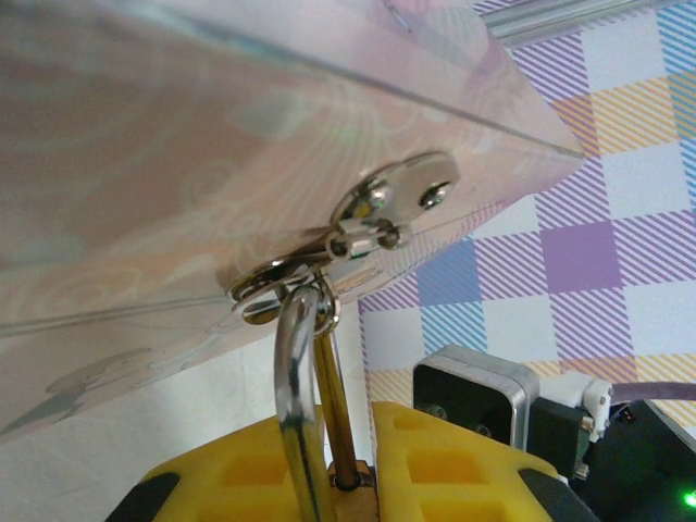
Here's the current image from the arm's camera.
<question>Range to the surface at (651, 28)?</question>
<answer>55.3 centimeters.</answer>
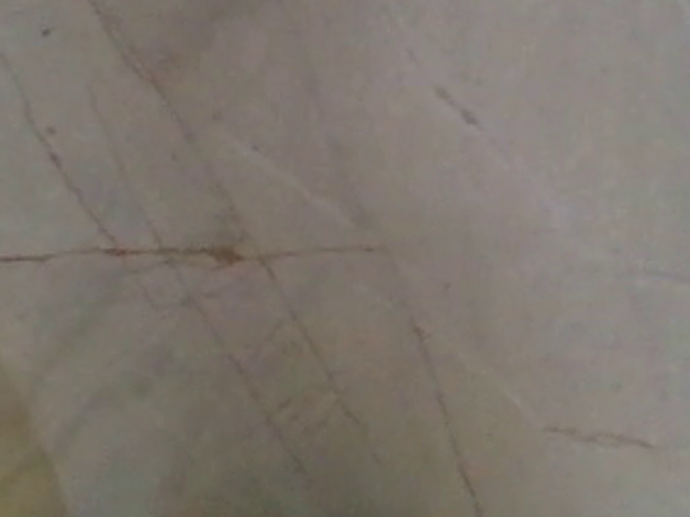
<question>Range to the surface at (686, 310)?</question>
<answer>9.3 centimeters.</answer>
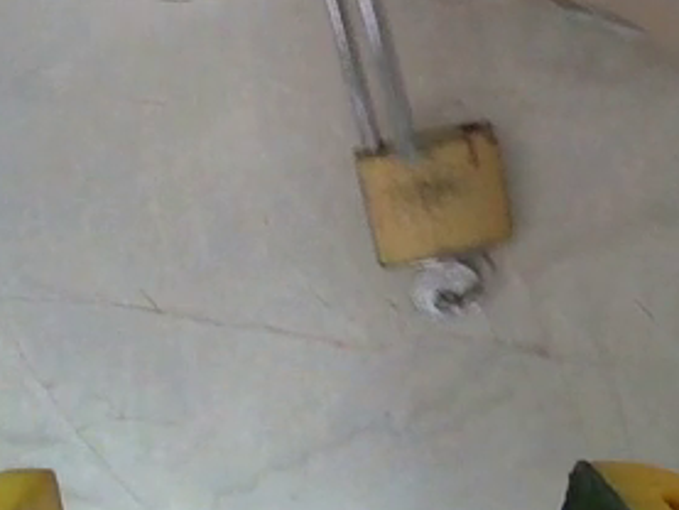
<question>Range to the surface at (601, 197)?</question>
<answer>20.9 centimeters.</answer>
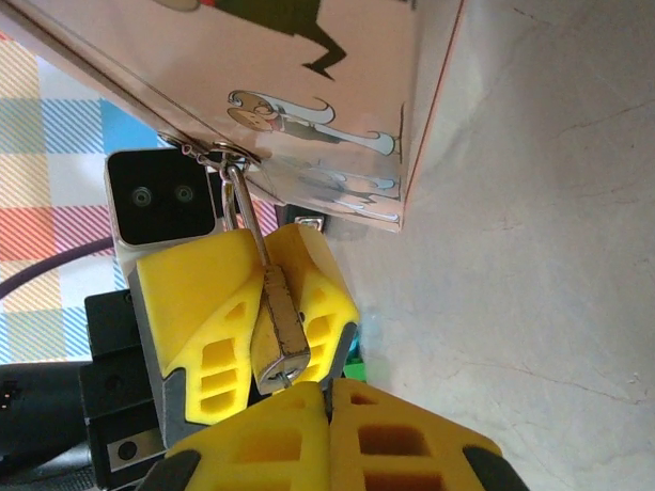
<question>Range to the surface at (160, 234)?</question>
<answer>18.0 centimeters.</answer>
